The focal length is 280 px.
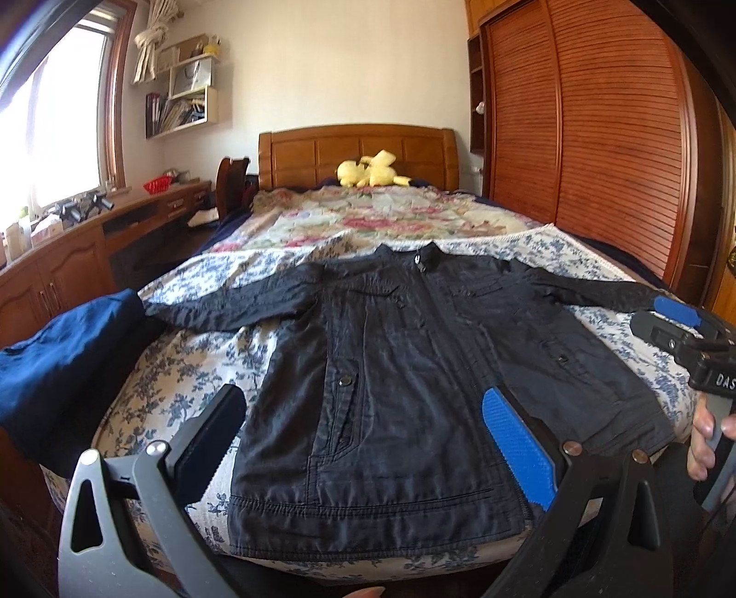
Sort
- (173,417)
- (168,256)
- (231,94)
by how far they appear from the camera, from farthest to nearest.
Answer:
(231,94) → (168,256) → (173,417)

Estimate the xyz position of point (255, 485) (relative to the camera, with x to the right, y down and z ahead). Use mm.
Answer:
(-89, 146, 183)

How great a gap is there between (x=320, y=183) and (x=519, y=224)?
1.310 meters

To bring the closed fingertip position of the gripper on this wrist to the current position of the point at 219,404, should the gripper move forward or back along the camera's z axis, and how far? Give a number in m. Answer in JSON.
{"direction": "back", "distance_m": 0.042}

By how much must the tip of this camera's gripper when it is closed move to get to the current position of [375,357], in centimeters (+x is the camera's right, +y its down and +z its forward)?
(1.4, 3.5, 24.8)

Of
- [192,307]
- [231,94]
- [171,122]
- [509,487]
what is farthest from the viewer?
[231,94]

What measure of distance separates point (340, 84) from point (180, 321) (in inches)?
80.58

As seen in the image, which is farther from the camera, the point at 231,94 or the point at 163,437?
the point at 231,94

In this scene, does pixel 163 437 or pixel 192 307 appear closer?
pixel 163 437

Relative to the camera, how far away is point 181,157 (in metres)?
1.694

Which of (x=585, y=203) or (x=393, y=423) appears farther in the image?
(x=585, y=203)

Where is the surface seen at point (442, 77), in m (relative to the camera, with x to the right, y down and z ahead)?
(0.602, -1.795, 1.626)

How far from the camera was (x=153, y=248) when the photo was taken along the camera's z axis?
4.180 feet

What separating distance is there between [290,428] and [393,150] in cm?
203.7

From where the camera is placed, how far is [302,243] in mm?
912

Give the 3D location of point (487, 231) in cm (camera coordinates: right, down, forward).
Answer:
(47.1, -28.9, 99.9)

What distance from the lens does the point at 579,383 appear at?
276 millimetres

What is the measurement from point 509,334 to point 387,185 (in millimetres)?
1570

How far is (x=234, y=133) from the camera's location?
66.94 inches

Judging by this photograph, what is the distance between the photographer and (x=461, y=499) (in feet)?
0.608

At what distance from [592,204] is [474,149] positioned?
1.363 m

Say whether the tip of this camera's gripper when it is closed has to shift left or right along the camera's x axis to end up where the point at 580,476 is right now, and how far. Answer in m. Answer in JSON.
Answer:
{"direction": "right", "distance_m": 0.058}

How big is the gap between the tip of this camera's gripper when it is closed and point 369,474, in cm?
13.3

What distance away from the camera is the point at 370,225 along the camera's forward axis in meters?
1.127

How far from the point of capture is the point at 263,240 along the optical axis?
0.963m

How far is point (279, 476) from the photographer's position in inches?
7.74

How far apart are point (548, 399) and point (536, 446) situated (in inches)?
10.51
